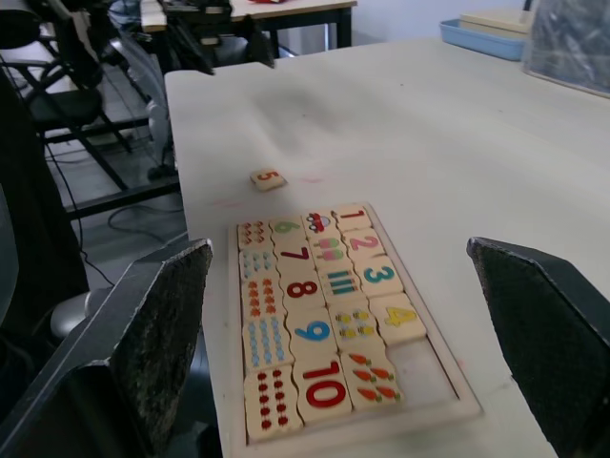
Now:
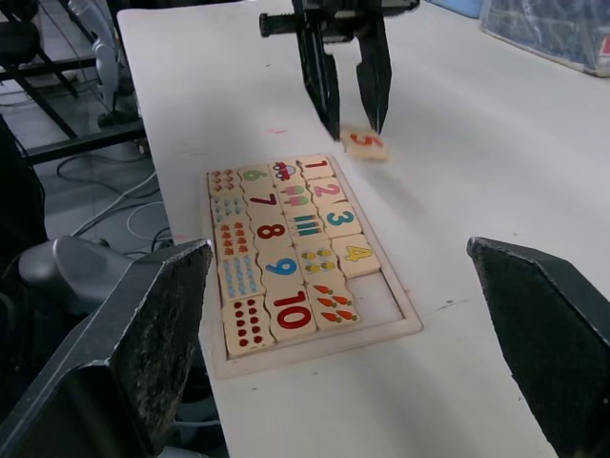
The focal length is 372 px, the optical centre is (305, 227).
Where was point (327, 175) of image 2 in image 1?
[364, 226]
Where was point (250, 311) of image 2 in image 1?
[275, 384]
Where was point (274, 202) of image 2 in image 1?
[306, 257]
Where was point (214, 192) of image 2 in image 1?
[244, 245]
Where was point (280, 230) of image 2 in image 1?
[312, 288]
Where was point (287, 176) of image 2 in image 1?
[321, 228]
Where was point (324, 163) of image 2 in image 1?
[361, 213]
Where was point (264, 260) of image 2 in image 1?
[293, 323]
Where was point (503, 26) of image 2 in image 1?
[548, 66]
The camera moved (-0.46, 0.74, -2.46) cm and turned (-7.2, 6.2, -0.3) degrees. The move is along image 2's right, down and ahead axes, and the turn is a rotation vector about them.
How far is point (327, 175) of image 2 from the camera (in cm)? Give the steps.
In image 1: (364, 226)
Lens distortion: small
With the camera's turn undone = (364, 226) rotated by (7.2, -6.2, 0.3) degrees = (324, 179)
Parallax in y = 179 − 175 = 4 px, too small to triangulate
Estimated depth ≈ 33.4 cm
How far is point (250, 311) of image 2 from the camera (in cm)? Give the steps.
In image 1: (275, 384)
Lens distortion: small
With the camera's turn undone = (275, 384) rotated by (7.2, -6.2, 0.3) degrees = (235, 333)
Parallax in y = 333 − 311 = 22 px
Pixels from centre = 333 − 227 = 106 px
Depth = (focal length × move down − pixels from centre × move ahead) / parallax = (372 × 0.74 − 106 × (-2.46)) / 22 = (275.28 − (-260.76)) / 22 = 536.04 / 22 = 24.4 cm
